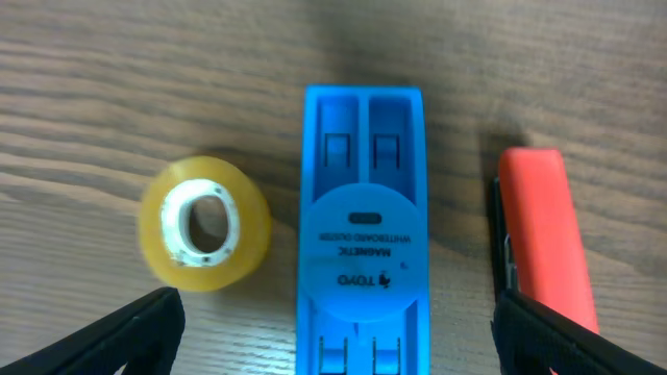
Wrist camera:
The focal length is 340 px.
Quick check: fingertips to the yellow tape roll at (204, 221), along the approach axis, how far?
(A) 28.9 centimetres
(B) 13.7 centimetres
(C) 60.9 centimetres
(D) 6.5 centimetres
D
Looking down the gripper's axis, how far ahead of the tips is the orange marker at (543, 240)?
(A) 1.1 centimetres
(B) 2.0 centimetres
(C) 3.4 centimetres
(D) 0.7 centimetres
C
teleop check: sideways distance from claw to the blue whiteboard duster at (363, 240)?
1.1 centimetres right.
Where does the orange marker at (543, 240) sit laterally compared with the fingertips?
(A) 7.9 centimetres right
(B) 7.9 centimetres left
A
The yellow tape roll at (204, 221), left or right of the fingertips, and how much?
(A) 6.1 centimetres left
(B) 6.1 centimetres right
A
